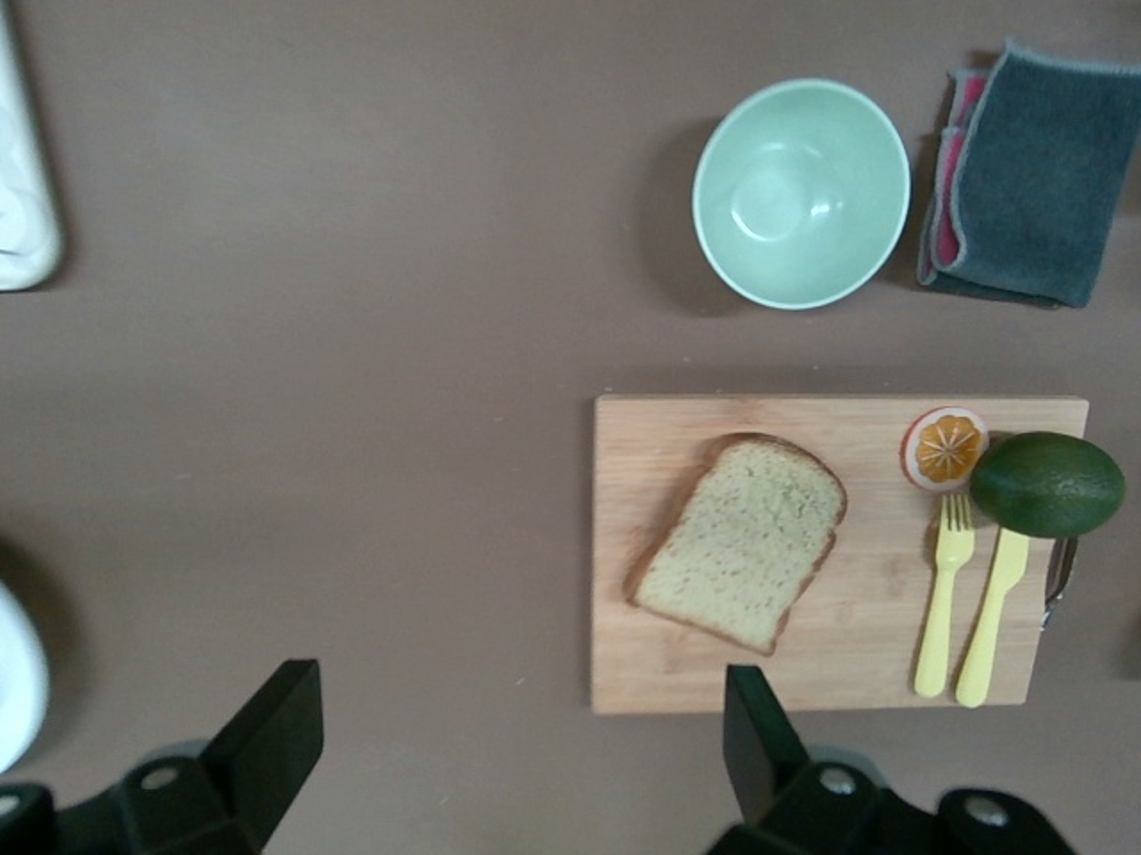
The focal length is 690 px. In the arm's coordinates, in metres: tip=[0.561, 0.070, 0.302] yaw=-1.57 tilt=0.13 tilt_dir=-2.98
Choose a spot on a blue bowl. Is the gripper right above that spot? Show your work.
Blue bowl: at (803, 186)
Spot straight below the gripper: (544, 412)
Offset right in the picture ~ 0.156 m
Offset up in the picture ~ 0.140 m
Picture right, in the arm's axes = (cos(yaw), sin(yaw)) = (cos(-1.57), sin(-1.57)) = (0.001, -1.000)
Picture up, in the arm's axes = (-sin(yaw), cos(yaw)) = (1.000, 0.001)
Move = offset right * picture right + offset up * picture up = 0.156 * (0.001, -1.000) + 0.140 * (1.000, 0.001) = (0.140, -0.156) m
New position = tip + move = (0.561, 0.070) + (0.140, -0.156) = (0.701, -0.086) m
Length of the move = sqrt(0.140**2 + (-0.156)**2) = 0.210 m
Lined up (within 0.02 m)? 0.210 >= 0.02, so no
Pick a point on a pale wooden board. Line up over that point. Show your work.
Pale wooden board: at (849, 642)
Spot straight below the gripper: (544, 412)
Offset right in the picture ~ 0.218 m
Offset up in the picture ~ -0.172 m
Picture right, in the arm's axes = (cos(yaw), sin(yaw)) = (cos(-1.57), sin(-1.57)) = (0.001, -1.000)
Picture up, in the arm's axes = (-sin(yaw), cos(yaw)) = (1.000, 0.001)
Move = offset right * picture right + offset up * picture up = 0.218 * (0.001, -1.000) + (-0.172) * (1.000, 0.001) = (-0.172, -0.218) m
New position = tip + move = (0.561, 0.070) + (-0.172, -0.218) = (0.389, -0.148) m
Length of the move = sqrt((-0.172)**2 + (-0.218)**2) = 0.278 m
Lined up before the move (within 0.02 m)? 0.278 >= 0.02, so no
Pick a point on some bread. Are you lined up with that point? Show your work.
Bread: at (746, 538)
Spot straight below the gripper: (544, 412)
Offset right in the picture ~ 0.132 m
Offset up in the picture ~ -0.082 m
Picture right, in the arm's axes = (cos(yaw), sin(yaw)) = (cos(-1.57), sin(-1.57)) = (0.001, -1.000)
Picture up, in the arm's axes = (-sin(yaw), cos(yaw)) = (1.000, 0.001)
Move = offset right * picture right + offset up * picture up = 0.132 * (0.001, -1.000) + (-0.082) * (1.000, 0.001) = (-0.082, -0.132) m
New position = tip + move = (0.561, 0.070) + (-0.082, -0.132) = (0.479, -0.062) m
Length of the move = sqrt((-0.082)**2 + (-0.132)**2) = 0.155 m
Lined up (within 0.02 m)? 0.155 >= 0.02, so no
